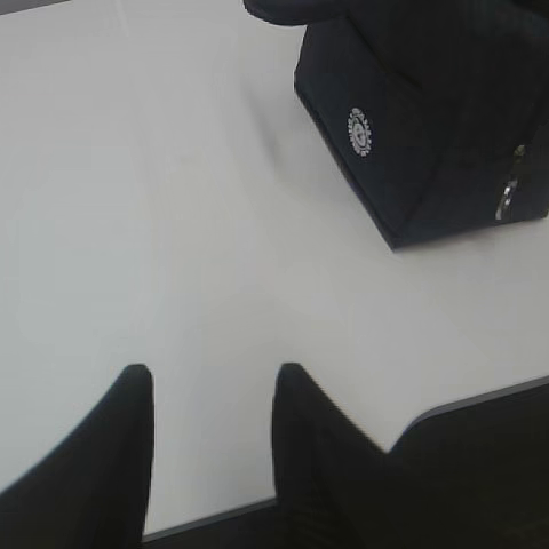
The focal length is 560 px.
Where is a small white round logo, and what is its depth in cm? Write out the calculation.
Location: (361, 130)
Opposite edges: (357, 107), (362, 157)
Size in the image = sqrt((362 - 357)^2 + (157 - 107)^2) = 50 px
Actual size: about 3.7 cm
Depth = focal length * actual size / size in the image = 560 * 3.7 / 50 = 41.4 cm
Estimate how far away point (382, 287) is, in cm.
40.3
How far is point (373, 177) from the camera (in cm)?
42.0
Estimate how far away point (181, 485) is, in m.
0.329
